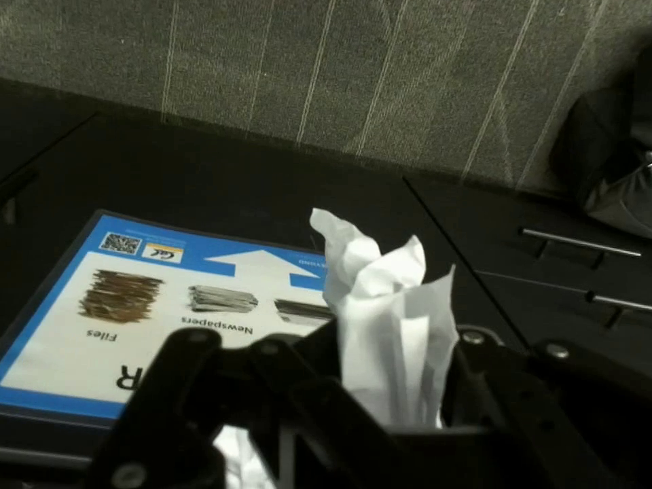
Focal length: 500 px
front-most of point [65, 291], point [575, 327]: Point [65, 291].
front-most of point [105, 213], point [617, 189]: Point [105, 213].
front-most of point [56, 191], point [481, 253]: Point [56, 191].
estimated 3D distance, point [65, 291] to point [617, 189]: 758 mm.
est. distance point [481, 253] to point [575, 327]: 136 mm.
